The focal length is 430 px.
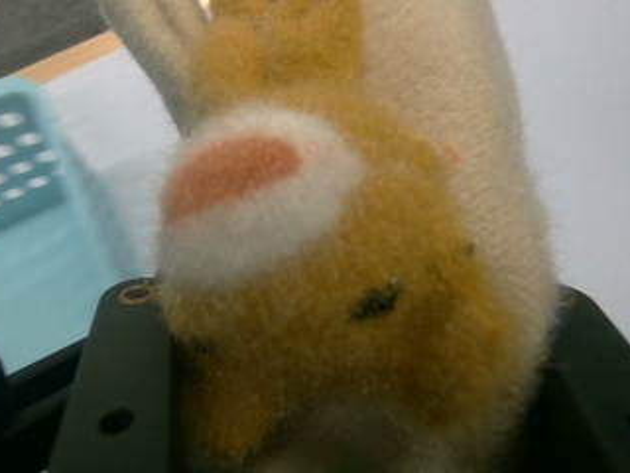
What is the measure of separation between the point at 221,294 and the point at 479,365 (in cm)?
3.9

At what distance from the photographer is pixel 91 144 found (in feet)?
0.889

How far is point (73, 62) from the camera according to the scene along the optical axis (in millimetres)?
297

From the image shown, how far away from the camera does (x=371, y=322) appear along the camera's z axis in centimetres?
6.3

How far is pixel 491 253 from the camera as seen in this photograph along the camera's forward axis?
0.065m

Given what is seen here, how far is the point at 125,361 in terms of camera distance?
65 millimetres

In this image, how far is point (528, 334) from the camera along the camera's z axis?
0.066 metres

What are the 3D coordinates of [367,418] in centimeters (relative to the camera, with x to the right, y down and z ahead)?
(0.8, 3.0, 7.0)

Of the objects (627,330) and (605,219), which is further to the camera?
(605,219)

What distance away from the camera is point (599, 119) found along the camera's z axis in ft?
0.922

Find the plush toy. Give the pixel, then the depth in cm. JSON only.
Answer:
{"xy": [351, 267], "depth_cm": 6.1}

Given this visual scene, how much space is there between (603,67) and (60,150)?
34.1 centimetres

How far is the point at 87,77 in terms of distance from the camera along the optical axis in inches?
11.43

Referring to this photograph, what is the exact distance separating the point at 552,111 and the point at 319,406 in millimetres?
285

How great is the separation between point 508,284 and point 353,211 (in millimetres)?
26

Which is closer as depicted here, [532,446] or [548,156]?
[532,446]

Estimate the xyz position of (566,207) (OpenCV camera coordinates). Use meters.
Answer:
(0.149, -0.017, 0.260)

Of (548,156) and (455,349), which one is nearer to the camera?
(455,349)
